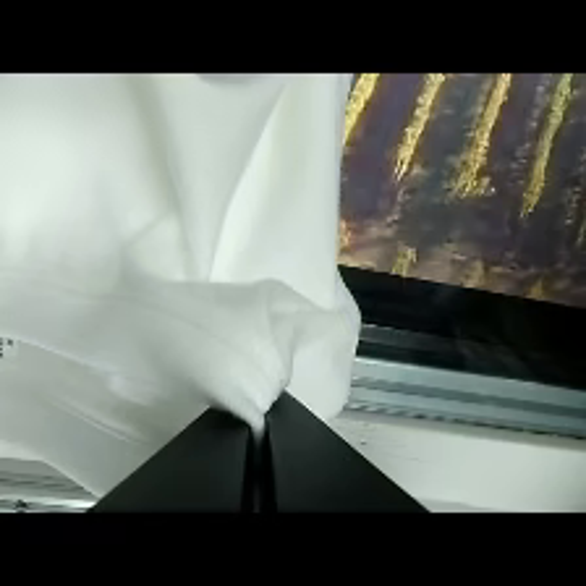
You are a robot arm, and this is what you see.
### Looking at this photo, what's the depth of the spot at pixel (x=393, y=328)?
roughly 38.8 cm

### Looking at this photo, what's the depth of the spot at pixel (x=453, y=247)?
roughly 36.1 cm

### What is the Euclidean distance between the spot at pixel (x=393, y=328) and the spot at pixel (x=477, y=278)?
roughly 5.9 cm

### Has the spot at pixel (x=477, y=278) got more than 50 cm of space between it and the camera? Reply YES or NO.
NO

